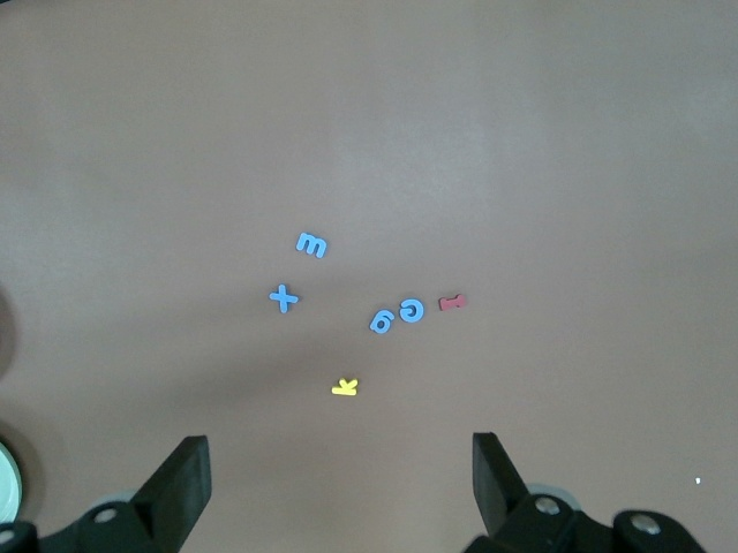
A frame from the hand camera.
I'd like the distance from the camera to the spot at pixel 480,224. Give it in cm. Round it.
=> 59
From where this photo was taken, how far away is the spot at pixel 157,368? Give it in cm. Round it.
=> 60
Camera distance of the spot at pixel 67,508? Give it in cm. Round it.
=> 62
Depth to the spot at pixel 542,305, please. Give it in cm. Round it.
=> 61
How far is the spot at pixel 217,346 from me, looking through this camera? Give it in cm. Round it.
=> 60
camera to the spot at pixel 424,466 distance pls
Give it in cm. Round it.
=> 63
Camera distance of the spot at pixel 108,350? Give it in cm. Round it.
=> 60
